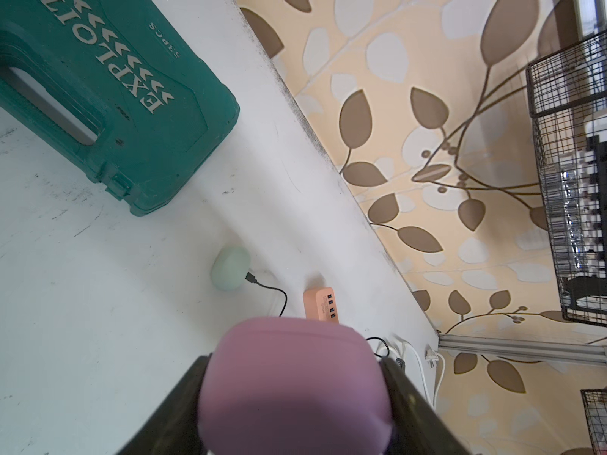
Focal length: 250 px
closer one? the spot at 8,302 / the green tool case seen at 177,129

spot at 8,302

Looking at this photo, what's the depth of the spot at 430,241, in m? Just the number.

0.650

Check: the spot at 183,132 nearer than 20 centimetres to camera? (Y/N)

N.

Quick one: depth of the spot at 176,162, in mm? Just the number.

270

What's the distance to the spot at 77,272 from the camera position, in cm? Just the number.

23.5

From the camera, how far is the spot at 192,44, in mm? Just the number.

373

